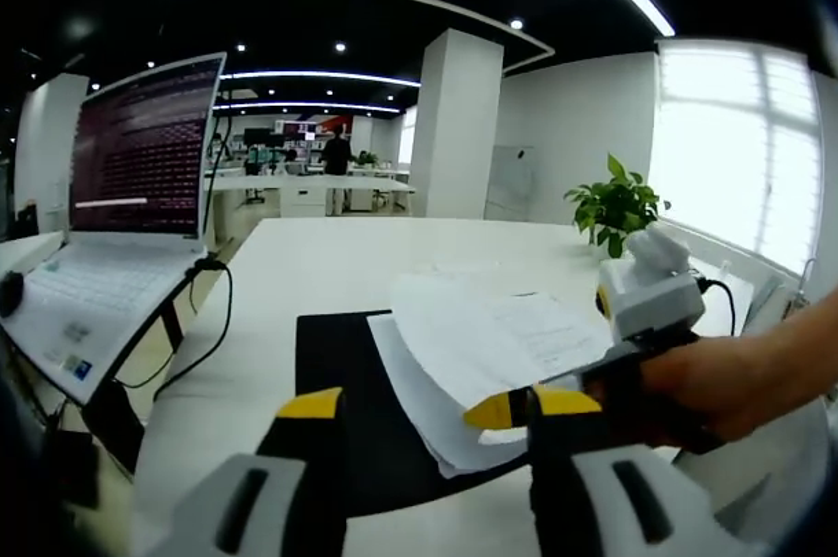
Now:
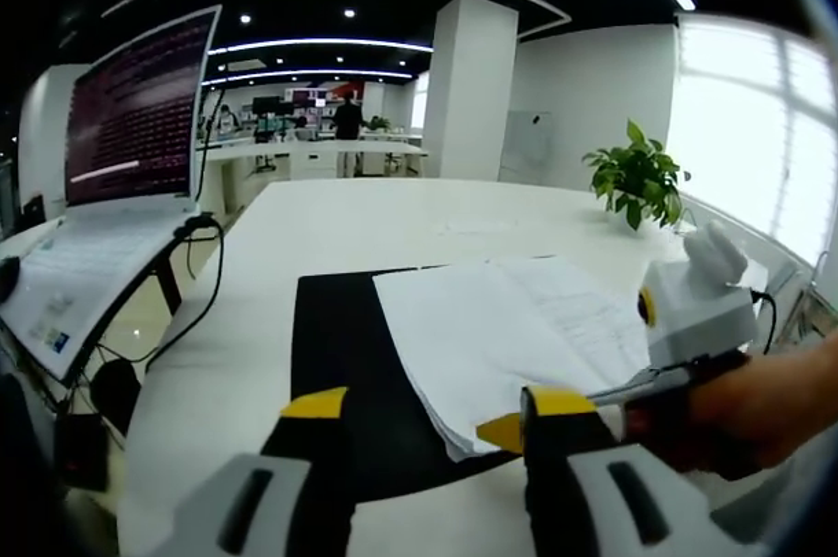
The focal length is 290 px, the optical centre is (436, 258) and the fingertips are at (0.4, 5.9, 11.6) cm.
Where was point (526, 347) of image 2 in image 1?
[509, 378]
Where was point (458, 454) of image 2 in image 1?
[450, 471]
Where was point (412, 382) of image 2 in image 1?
[406, 411]
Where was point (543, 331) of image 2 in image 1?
[524, 364]
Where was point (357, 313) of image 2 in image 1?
[353, 349]
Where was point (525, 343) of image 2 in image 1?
[508, 374]
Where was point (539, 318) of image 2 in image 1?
[521, 353]
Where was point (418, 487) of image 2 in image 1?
[411, 502]
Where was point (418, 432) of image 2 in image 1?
[412, 456]
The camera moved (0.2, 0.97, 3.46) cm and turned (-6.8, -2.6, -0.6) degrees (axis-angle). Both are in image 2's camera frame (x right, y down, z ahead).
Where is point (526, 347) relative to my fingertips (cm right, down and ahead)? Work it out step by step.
In image 1: (509, 378)
Lens distortion: small
Without the rotation = (509, 378) rotated by (6.8, 2.6, 0.6) degrees = (519, 341)
Disparity in x = 519 − 526 = -7 px, too small to triangulate
Depth ≈ 29.8 cm
Right of the camera ≈ 9.9 cm
Down from the camera ≈ 9.8 cm
Offset = (right, down, depth) − fingertips = (9.9, 9.8, 29.8) − (0.4, 5.9, 11.6) = (9.5, 3.9, 18.2) cm
Is that point where the fingertips would close? no
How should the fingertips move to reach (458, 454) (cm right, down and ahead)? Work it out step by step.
In image 1: (450, 471)
Lens distortion: too large to triangulate
Depth ≈ 18.5 cm
Right of the camera ≈ 1.6 cm
Down from the camera ≈ 15.1 cm
Offset = (right, down, depth) − fingertips = (1.6, 15.1, 18.5) − (0.4, 5.9, 11.6) = (1.2, 9.2, 6.9) cm
Is that point where the fingertips would close? no
